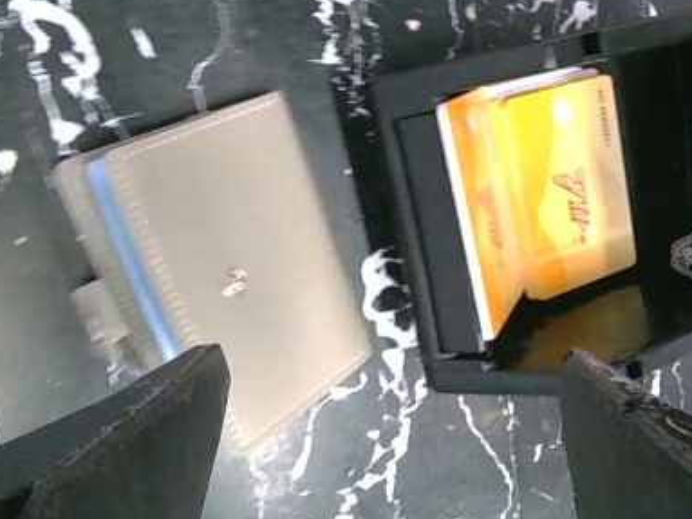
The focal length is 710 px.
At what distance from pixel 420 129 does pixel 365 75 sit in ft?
0.157

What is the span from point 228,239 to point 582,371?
0.133 meters

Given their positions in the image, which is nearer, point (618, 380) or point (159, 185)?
point (618, 380)

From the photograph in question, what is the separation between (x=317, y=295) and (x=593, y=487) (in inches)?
5.93

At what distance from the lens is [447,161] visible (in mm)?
238

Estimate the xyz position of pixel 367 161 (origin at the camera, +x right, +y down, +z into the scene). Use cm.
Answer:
(0.9, -3.8, 27.9)

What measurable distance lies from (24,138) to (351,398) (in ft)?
0.506

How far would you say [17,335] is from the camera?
9.63 inches

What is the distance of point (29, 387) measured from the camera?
0.814ft

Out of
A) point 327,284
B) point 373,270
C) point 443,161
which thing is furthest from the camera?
point 373,270

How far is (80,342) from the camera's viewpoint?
0.826 ft

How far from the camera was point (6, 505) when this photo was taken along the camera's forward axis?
0.070 m

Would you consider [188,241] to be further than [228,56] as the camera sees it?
No

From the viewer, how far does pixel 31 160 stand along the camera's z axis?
0.782ft

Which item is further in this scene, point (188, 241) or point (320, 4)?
point (320, 4)

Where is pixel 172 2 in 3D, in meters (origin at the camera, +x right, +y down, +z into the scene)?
(-0.059, -0.088, 0.246)

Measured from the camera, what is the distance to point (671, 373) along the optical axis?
353 millimetres

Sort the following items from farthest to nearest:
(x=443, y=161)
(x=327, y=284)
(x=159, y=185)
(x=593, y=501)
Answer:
(x=327, y=284) > (x=443, y=161) > (x=159, y=185) > (x=593, y=501)

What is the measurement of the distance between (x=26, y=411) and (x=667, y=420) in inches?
8.63

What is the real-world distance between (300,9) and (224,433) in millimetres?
153

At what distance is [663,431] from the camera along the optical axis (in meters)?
0.094

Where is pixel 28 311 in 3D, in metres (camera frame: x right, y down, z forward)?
(-0.107, 0.018, 0.245)

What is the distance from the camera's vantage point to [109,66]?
9.55 inches
